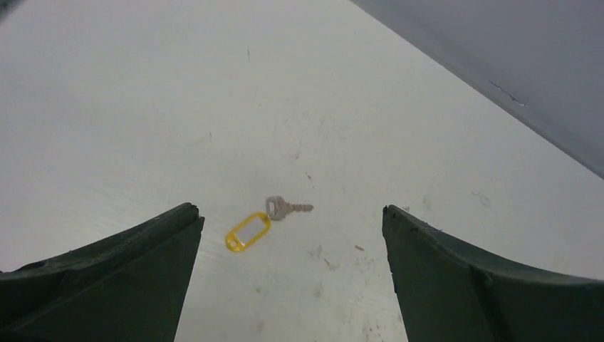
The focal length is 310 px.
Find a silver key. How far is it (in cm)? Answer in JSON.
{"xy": [278, 210], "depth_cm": 32.1}
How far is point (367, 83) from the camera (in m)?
0.437
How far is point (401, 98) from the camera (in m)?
0.457
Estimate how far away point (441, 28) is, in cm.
50.8
